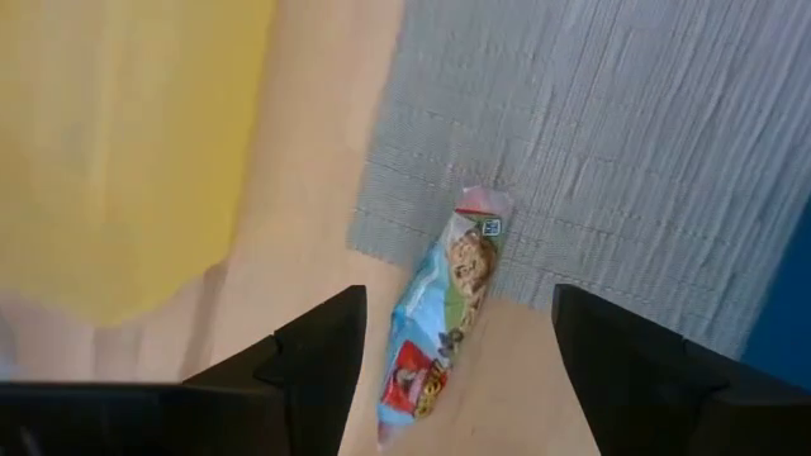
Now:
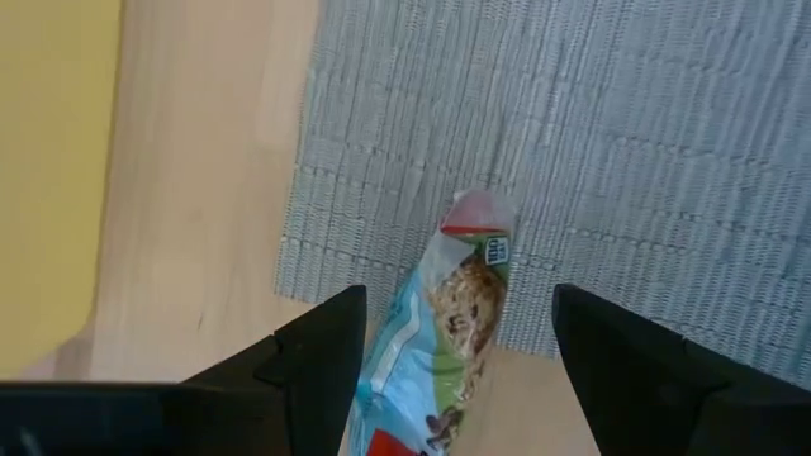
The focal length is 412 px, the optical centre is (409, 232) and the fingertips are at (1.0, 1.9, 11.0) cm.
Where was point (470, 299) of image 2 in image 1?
[471, 256]
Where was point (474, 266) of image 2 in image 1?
[475, 235]
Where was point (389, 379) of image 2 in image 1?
[416, 307]
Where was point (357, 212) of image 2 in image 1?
[405, 195]
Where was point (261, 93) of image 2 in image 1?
[347, 113]
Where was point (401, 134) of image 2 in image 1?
[438, 146]
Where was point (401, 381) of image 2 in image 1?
[424, 309]
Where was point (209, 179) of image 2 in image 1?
[309, 166]
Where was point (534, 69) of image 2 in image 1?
[532, 107]
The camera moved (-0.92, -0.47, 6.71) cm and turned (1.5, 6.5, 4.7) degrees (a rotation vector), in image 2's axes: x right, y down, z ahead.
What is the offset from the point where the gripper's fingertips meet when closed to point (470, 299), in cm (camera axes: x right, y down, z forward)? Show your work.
Match in image 1: (471, 256)
Lens distortion: small
Without the rotation = (471, 256) rotated by (-1.5, -6.5, -4.7) degrees = (426, 263)
Parallax in x = 426 − 470 = -44 px
Pixels from centre = 426 − 409 = 17 px
Depth = (focal length × move right − pixels from centre × move ahead) ÷ parallax = (412 × (-0.92) − 17 × 6.71) ÷ (-44) = (-379.04 − 114.07) ÷ (-44) = -493.11 ÷ (-44) = 11.2 cm
Right of the camera = (x − centre x) × depth ÷ focal length = (470 − 409) × 11.2 ÷ 412 = 1.7 cm
Down from the camera = (y − centre y) × depth ÷ focal length = (299 − 232) × 11.2 ÷ 412 = 1.8 cm
Offset = (right, down, depth) − fingertips = (1.7, 1.8, 11.2) − (1.0, 1.9, 11.0) = (0.7, -0.1, 0.2) cm
Between the fingers? yes
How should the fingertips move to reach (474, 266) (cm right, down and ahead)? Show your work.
Match in image 1: (475, 235)
Lens distortion: small
Without the rotation = (475, 235) rotated by (-1.5, -6.5, -4.7) degrees = (428, 242)
Parallax in x = 428 − 474 = -46 px
Pixels from centre = 428 − 409 = 19 px
Depth = (focal length × move right − pixels from centre × move ahead) ÷ parallax = (412 × (-0.92) − 19 × 6.71) ÷ (-46) = (-379.04 − 127.49) ÷ (-46) = -506.53 ÷ (-46) = 11.0 cm
Right of the camera = (x − centre x) × depth ÷ focal length = (474 − 409) × 11.0 ÷ 412 = 1.7 cm
Down from the camera = (y − centre y) × depth ÷ focal length = (266 − 232) × 11.0 ÷ 412 = 0.9 cm
Offset = (right, down, depth) − fingertips = (1.7, 0.9, 11.0) − (1.0, 1.9, 11.0) = (0.7, -1.0, 0.0) cm
Between the fingers? yes
